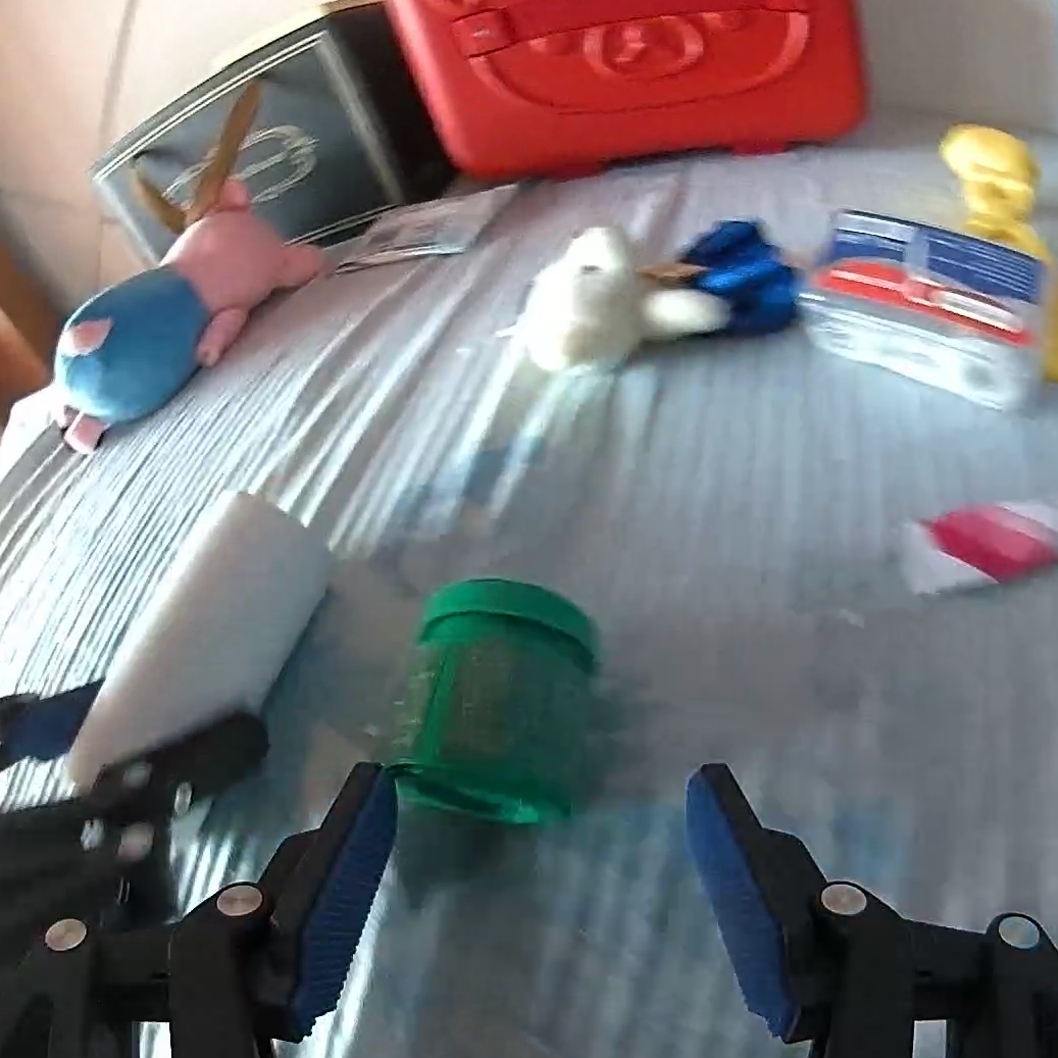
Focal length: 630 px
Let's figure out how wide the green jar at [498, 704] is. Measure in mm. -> 38 millimeters.
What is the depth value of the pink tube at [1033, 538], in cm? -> 13 centimeters.
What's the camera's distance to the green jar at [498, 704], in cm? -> 12 centimeters.
